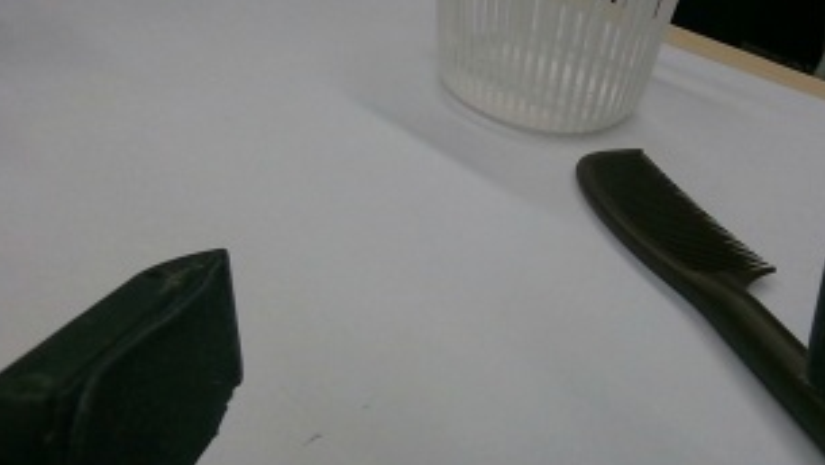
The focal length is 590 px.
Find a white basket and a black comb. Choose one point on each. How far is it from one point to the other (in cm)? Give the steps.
White basket: at (558, 25), depth ≈ 28.2 cm
Black comb: at (712, 277), depth ≈ 23.6 cm
Offset across the image ≈ 13.0 cm
Depth offset = 28.2 - 23.6 = 4.6 cm
Straight-line distance = √(offset across the image² + depth offset²) = √(13.0² + 4.6²) = 13.8 cm
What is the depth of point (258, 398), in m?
0.193
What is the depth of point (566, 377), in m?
0.209
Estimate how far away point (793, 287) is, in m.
0.252
